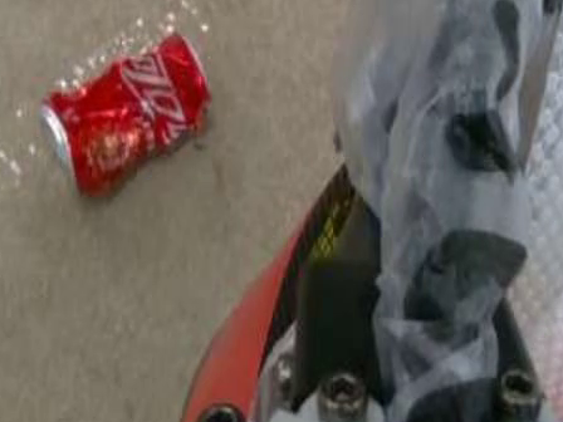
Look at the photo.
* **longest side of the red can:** 12.2 cm
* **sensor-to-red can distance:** 48.1 cm
